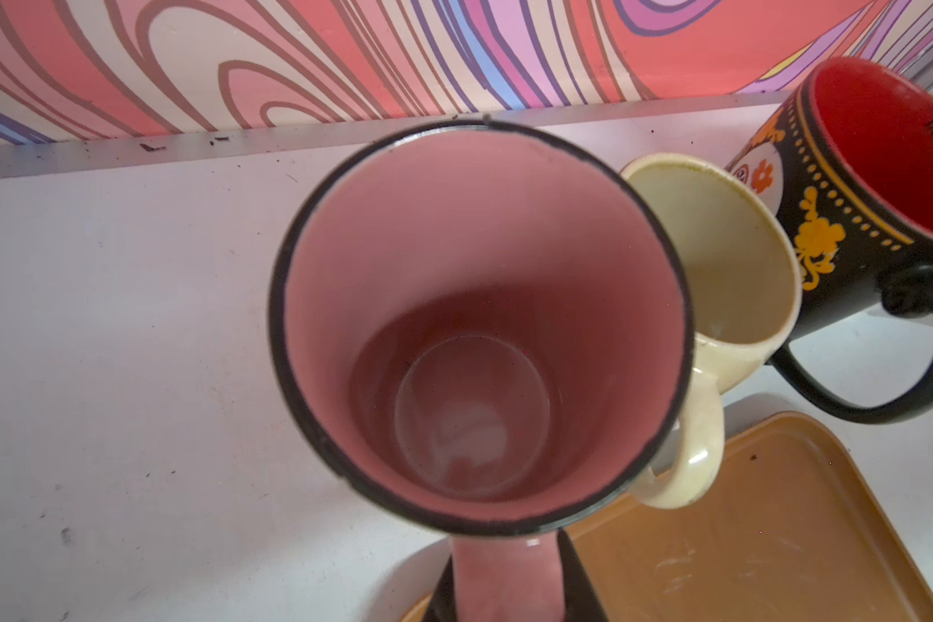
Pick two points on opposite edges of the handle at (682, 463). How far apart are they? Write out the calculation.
True span ≈ 4.4 cm
Opposite edges: (659, 507), (720, 394)
Span in pixels = √((720 - 659)² + (507 - 394)²) = 128 px
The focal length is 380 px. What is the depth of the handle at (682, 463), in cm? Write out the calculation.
Distance = focal length · true span / span in pixels = 380 · 4.4 / 128 = 13.1 cm
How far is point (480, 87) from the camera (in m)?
0.283
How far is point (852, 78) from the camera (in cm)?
18.5
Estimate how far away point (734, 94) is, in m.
0.390
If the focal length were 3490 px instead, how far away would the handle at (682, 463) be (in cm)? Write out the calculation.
Distance = focal length · true span / span in pixels = 3490 · 4.4 / 128 = 120.0 cm
